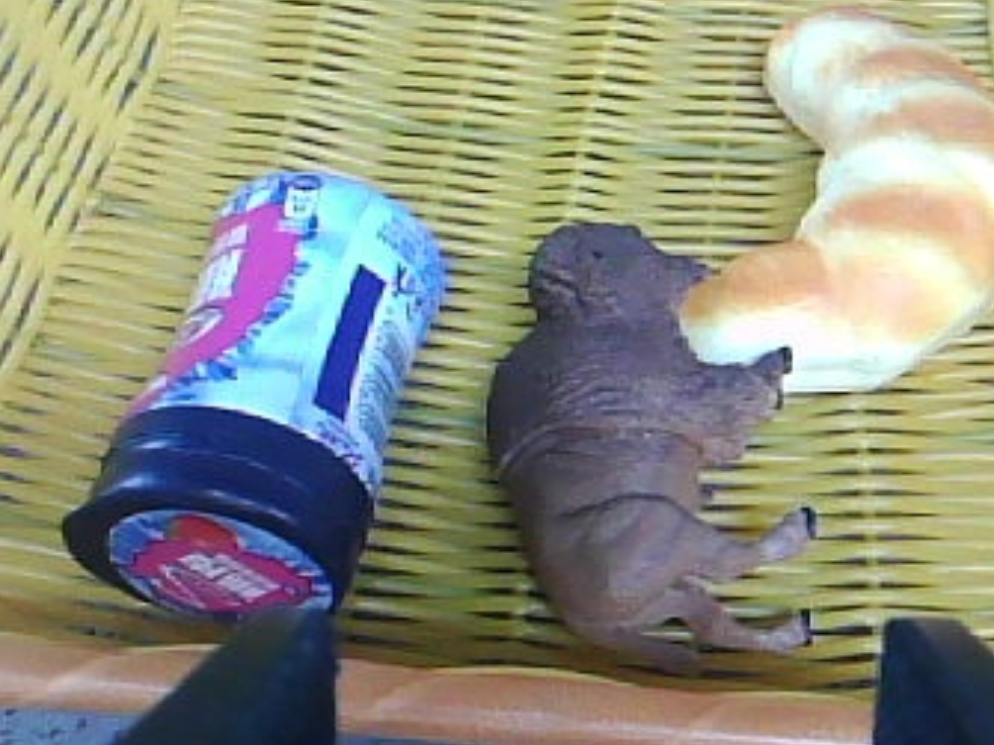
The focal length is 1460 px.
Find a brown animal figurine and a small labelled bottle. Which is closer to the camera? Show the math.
Brown animal figurine: pixel (606, 419), depth ~ 28.2 cm
Small labelled bottle: pixel (238, 485), depth ~ 24.3 cm
Comparison: 24.3 < 28.2
Answer: small labelled bottle
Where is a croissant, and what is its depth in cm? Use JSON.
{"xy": [909, 241], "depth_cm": 30.3}
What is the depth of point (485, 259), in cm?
33.8
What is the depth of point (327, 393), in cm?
26.0
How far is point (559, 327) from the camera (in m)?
0.29
